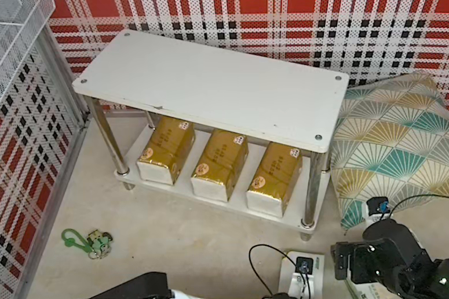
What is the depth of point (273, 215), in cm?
93.9
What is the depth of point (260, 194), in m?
0.896
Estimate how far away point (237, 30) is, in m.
1.083
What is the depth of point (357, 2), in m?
1.023
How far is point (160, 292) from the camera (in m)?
0.477
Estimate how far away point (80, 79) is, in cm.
81.7
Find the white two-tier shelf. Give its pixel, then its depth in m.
(249, 135), 0.741 m
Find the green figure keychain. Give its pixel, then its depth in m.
(97, 244), 0.954 m
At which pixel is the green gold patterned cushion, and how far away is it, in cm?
(398, 139), 95.3 cm
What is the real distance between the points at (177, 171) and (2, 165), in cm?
37.1
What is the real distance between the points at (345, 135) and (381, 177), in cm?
13.3
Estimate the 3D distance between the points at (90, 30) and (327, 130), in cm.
70.0
